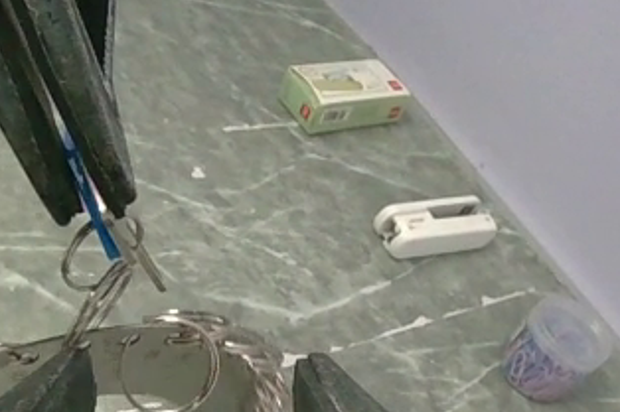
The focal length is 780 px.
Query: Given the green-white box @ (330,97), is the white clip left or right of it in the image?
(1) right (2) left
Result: (1) right
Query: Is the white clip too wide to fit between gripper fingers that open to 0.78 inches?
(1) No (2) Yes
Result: (2) Yes
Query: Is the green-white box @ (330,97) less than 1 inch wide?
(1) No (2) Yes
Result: (1) No
